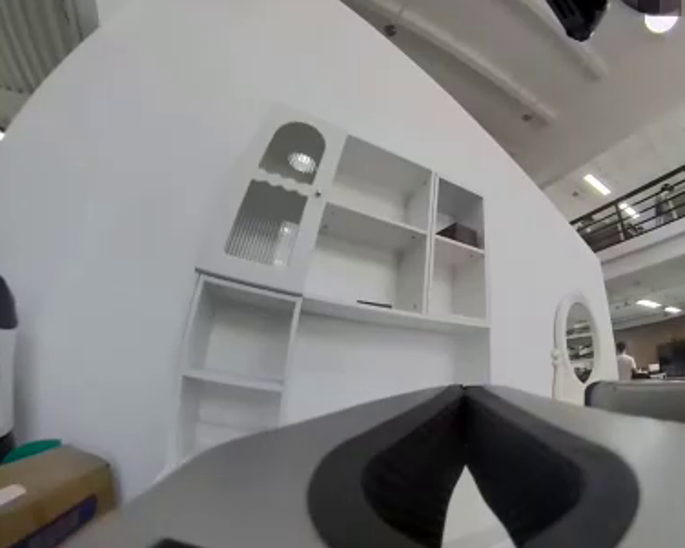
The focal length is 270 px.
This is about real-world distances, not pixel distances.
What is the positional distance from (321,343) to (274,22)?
1962mm

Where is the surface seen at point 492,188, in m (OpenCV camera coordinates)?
(0.935, -0.559, 1.515)

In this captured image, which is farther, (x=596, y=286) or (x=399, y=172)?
(x=596, y=286)

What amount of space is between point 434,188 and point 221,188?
83.2cm

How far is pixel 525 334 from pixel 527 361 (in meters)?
0.147

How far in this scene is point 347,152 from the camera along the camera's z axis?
3.508 ft

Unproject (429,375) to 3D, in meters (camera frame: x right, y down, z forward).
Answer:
(0.320, 0.409, 1.014)

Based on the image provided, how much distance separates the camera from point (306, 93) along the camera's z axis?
1.338m

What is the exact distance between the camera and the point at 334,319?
40.16 inches

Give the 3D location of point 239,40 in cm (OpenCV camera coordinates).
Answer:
(-69.5, -129.0, 133.7)

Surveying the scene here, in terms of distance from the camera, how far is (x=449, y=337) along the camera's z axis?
108.2cm

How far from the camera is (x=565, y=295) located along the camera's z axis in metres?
1.349

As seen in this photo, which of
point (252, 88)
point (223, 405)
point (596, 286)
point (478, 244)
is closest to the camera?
point (223, 405)

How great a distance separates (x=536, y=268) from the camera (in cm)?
138.3

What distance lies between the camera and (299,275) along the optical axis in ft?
2.578

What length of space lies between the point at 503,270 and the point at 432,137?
93.4 cm

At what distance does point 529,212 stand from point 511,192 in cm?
20.0

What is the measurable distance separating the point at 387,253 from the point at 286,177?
513 mm

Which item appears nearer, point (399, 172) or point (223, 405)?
point (223, 405)

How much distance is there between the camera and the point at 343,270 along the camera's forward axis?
1.090 metres

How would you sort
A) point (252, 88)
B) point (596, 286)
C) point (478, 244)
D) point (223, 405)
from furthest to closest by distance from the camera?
point (596, 286) > point (252, 88) > point (478, 244) > point (223, 405)

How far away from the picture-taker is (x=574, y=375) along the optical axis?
110.1 centimetres
